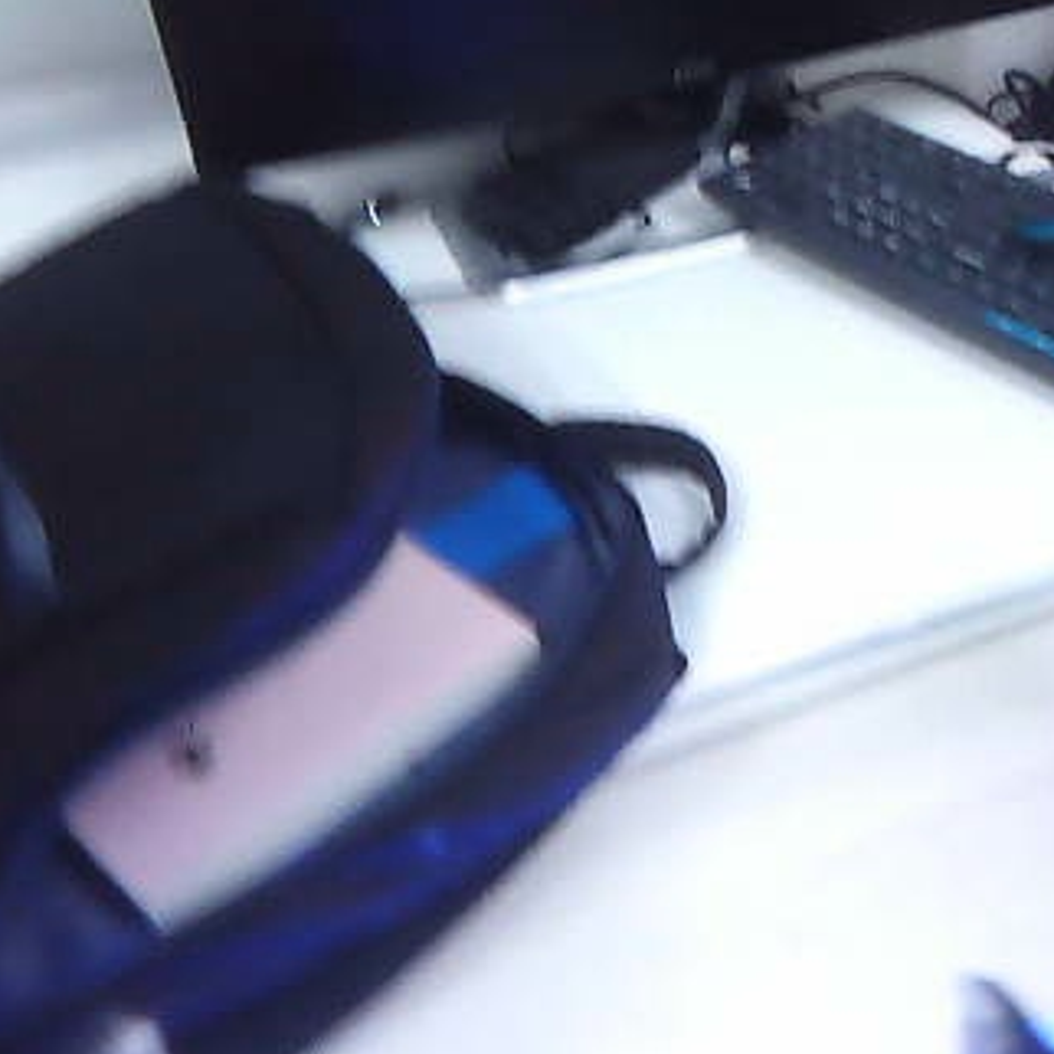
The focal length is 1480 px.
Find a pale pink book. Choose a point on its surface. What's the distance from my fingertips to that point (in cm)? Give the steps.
Where the fingertips would meet: at (553, 1035), depth: about 9.5 cm
Pale pink book: at (217, 797), depth: about 48.9 cm
Forward = object depth - fingertip depth = 48.9 - 9.5 = 39.4 cm
Right of the fingertips: about -14.9 cm
Down from the fingertips: about 8.0 cm
Total distance = sqrt(forward^2 + right^2 + down^2) = sqrt(39.4^2 + (-14.9)^2 + 8.0^2) = 42.9 cm
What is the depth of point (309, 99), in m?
0.76
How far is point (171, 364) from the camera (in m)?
0.51
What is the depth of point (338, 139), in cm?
78.1
